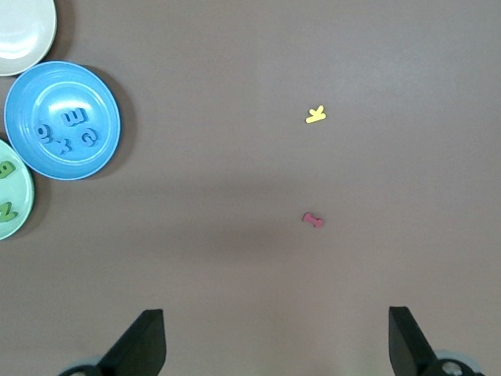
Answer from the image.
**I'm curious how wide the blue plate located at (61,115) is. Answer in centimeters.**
roughly 20 centimeters

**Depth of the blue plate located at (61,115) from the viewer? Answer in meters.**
roughly 0.65 meters

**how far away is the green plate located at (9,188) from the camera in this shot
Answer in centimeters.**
roughly 67 centimeters

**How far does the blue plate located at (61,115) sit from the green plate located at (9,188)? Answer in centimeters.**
roughly 16 centimeters

